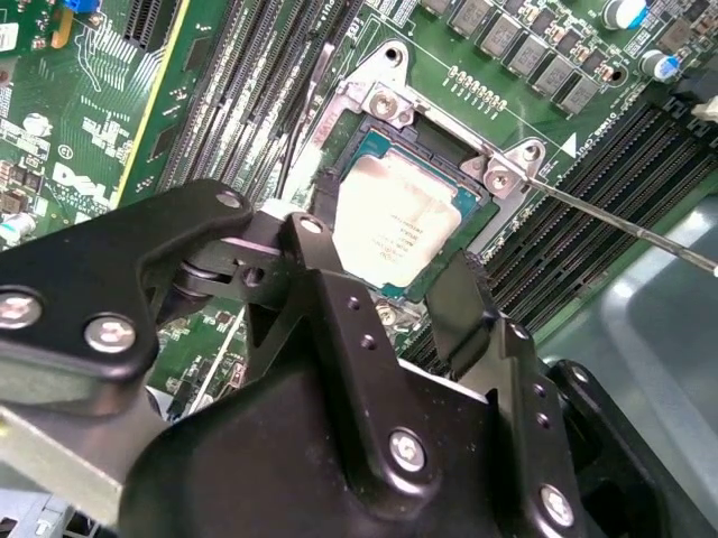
The cpu at pixel (396, 216) sits one hundred fifty-six millimetres from the camera.
Depth-wise, of the spot at (353, 18) and the spot at (457, 504), the nearer is the spot at (457, 504).
In camera coordinates, the spot at (327, 437) has a depth of sixty-five millimetres.
When the spot at (355, 302) and the spot at (423, 247) are compared by camera distance, the farther is the spot at (423, 247).
Measured point to point, the spot at (470, 229) and the spot at (555, 340) are sixty-six millimetres apart.
Seen from the camera, the spot at (555, 340) lies at a depth of one hundred eighty-eight millimetres.
The spot at (470, 229) appears at a camera distance of one hundred sixty-five millimetres.
Measured point to point, the cpu at pixel (396, 216) and the spot at (327, 437) are one hundred two millimetres apart.
